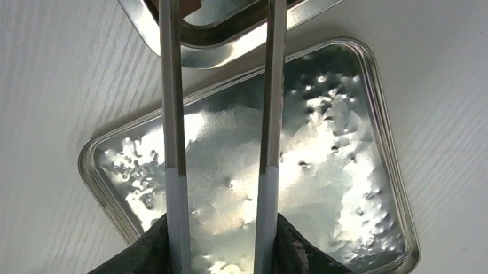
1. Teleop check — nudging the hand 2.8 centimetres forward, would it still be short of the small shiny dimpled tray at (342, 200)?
Yes.
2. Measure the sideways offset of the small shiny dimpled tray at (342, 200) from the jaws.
8.0 centimetres right.
